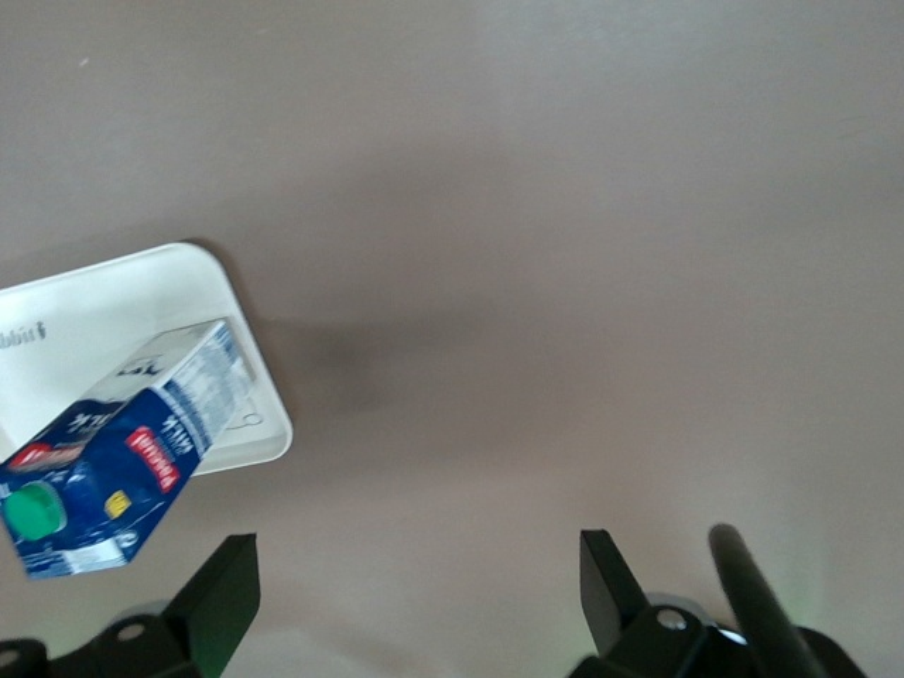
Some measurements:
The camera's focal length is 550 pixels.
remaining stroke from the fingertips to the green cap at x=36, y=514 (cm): 14.3
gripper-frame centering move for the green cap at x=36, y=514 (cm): left 22.8; down 5.7
